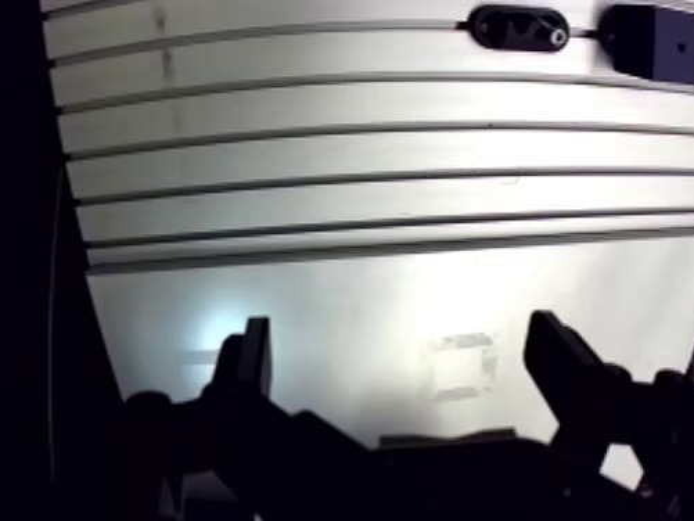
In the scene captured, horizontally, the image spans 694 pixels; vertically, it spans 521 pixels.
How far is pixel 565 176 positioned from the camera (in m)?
0.54

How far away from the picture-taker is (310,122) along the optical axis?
495 millimetres

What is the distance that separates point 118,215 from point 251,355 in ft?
1.43

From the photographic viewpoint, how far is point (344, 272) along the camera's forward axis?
0.55 m

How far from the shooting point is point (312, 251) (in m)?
0.55

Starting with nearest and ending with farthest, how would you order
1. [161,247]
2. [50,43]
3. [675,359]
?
1. [50,43]
2. [161,247]
3. [675,359]

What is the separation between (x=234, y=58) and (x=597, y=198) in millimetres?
417

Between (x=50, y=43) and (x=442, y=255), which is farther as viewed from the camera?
(x=442, y=255)

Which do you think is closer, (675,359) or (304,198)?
(304,198)

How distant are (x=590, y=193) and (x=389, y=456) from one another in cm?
54.0

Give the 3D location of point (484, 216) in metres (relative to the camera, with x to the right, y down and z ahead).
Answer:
(0.147, -0.046, 0.555)

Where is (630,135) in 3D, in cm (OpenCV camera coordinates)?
(32.2, -14.0, 52.6)

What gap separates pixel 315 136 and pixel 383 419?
0.36 meters

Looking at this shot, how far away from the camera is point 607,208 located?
56.3 centimetres

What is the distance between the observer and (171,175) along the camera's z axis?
1.649ft

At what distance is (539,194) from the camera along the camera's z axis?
21.57 inches

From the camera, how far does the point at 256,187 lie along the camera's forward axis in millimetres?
520

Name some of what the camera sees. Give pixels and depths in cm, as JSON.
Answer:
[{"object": "cube", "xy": [655, 38], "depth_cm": 41.2}, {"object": "holder", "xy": [515, 27], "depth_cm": 45.4}]
